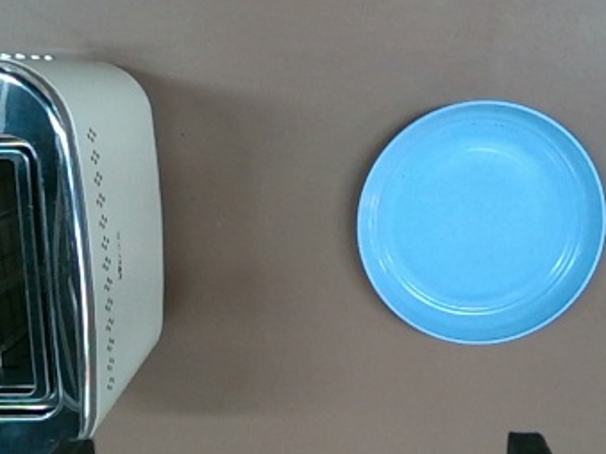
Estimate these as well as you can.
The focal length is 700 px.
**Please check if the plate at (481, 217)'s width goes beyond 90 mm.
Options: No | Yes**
Yes

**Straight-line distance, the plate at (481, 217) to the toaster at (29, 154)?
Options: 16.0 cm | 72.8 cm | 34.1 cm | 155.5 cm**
34.1 cm

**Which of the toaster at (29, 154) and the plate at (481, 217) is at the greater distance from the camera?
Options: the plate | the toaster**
the plate

